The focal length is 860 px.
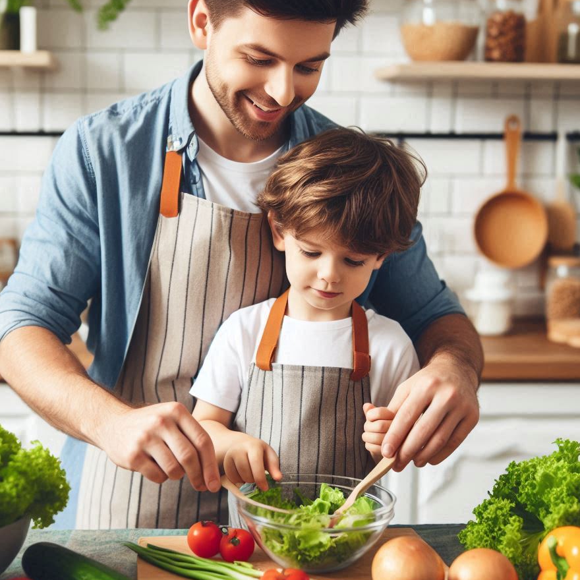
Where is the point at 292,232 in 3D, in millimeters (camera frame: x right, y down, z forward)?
(5, -96, 1436)

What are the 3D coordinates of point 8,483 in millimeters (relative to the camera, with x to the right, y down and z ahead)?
(-332, 228, 1016)

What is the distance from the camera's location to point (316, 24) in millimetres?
1373

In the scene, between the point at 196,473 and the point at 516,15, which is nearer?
the point at 196,473

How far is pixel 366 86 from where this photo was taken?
113 inches

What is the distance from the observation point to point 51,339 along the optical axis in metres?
1.41

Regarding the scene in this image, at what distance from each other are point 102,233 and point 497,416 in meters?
1.38

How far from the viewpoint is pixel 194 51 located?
277 cm

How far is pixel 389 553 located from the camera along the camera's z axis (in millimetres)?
1065

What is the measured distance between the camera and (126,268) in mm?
1578

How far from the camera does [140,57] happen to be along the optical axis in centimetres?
277

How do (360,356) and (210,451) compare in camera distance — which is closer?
(210,451)

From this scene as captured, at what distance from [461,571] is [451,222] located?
1.99 m

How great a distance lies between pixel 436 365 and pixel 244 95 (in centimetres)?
55

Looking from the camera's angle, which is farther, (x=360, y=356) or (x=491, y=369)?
(x=491, y=369)

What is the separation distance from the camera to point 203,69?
1.62 m

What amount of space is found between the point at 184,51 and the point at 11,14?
0.53 m

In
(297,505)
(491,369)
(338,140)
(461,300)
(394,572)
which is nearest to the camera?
(394,572)

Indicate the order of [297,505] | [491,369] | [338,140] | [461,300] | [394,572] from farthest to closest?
[461,300], [491,369], [338,140], [297,505], [394,572]

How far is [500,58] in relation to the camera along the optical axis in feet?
9.00

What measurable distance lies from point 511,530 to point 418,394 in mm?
240

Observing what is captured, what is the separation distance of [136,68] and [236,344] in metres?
1.53

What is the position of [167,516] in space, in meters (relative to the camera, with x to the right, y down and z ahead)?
(-0.23, 0.42, 1.59)
